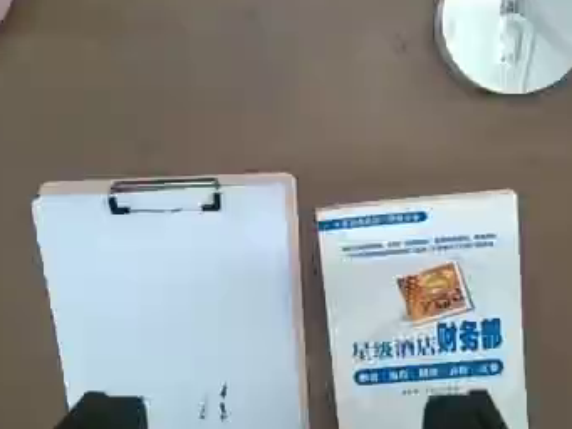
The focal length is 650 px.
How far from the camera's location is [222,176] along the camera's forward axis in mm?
562

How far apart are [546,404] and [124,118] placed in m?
0.458

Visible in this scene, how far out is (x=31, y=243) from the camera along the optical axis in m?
0.589

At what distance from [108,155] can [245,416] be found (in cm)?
26.7

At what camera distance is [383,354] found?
1.882 ft

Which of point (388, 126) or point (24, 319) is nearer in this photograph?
point (388, 126)

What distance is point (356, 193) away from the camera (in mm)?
556

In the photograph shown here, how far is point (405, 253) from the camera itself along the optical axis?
1.800ft

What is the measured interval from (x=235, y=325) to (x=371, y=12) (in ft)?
0.965

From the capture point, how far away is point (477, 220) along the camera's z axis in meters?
0.537

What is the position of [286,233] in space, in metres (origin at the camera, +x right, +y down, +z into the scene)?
(0.001, 0.016, 0.561)

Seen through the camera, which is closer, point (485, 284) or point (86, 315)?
point (485, 284)

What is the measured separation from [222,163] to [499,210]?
237mm

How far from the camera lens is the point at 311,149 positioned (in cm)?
55.1

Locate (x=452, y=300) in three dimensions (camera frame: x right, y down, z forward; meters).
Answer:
(0.144, 0.075, 0.556)

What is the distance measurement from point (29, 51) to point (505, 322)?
467 millimetres

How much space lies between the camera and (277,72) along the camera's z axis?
0.539m

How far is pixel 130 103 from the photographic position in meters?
0.555

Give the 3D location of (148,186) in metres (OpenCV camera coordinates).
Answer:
(-0.117, -0.024, 0.564)

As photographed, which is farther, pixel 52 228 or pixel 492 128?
pixel 52 228

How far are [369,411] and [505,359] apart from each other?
131mm
